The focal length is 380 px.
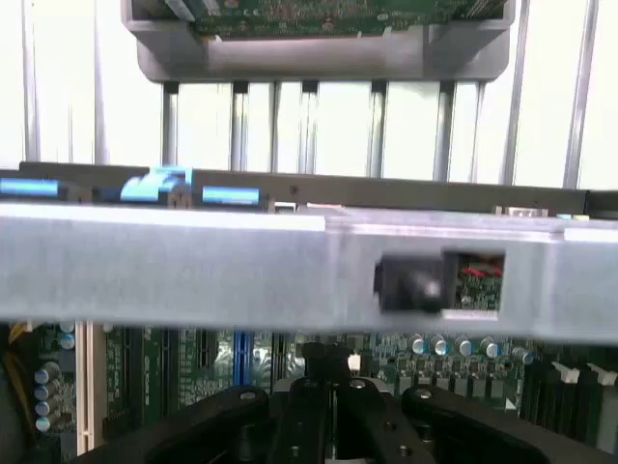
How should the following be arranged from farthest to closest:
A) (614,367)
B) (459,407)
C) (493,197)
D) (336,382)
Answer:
(614,367) > (493,197) > (336,382) > (459,407)

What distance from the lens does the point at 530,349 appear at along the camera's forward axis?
0.703ft

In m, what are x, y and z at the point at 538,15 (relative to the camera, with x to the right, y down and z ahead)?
(0.135, -0.129, 0.220)

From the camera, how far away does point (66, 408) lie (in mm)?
205

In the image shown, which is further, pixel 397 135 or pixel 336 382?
pixel 397 135

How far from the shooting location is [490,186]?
19.3 centimetres

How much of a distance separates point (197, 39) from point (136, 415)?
0.21 meters

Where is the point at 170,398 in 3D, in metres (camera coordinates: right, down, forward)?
(-0.077, 0.091, 0.211)

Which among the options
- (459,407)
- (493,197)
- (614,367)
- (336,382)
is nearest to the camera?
(459,407)

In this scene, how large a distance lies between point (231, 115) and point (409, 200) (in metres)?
0.11

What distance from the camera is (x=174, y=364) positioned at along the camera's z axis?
21.2cm

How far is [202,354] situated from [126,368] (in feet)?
0.13

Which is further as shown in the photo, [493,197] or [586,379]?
[586,379]

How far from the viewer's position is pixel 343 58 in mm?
218

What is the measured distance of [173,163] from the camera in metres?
0.21

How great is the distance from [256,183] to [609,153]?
0.21m

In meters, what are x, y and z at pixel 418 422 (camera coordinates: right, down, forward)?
(0.028, 0.048, 0.097)

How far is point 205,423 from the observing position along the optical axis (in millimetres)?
85

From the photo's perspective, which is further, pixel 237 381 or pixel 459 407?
pixel 237 381

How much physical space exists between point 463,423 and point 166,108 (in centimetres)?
20.8

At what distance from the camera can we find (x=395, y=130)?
0.720ft

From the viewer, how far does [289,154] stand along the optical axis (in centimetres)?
21.8

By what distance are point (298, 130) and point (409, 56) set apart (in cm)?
7.8
